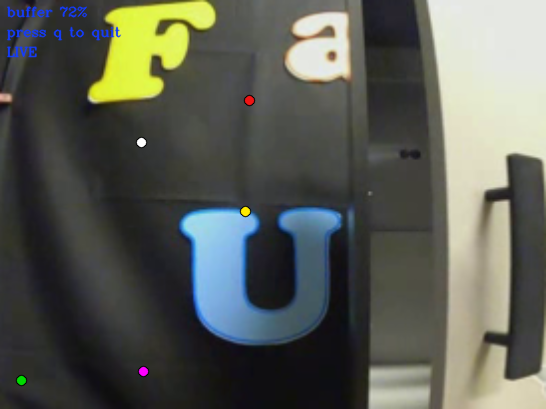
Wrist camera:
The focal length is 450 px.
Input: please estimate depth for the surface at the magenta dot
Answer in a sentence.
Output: The estimated depth of the surface at the magenta dot from the camera is 789 mm.
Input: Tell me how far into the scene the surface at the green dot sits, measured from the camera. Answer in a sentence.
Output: The depth of the surface at the green dot is 768 mm.
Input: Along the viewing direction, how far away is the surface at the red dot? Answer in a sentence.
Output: From the viewpoint of this photo, the surface at the red dot is 884 mm away.
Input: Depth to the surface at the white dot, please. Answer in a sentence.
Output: The distance between the lens and the surface at the white dot is 866 mm.
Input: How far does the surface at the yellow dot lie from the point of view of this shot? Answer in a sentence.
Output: Judging by eye, the surface at the yellow dot is 834 mm from the camera.
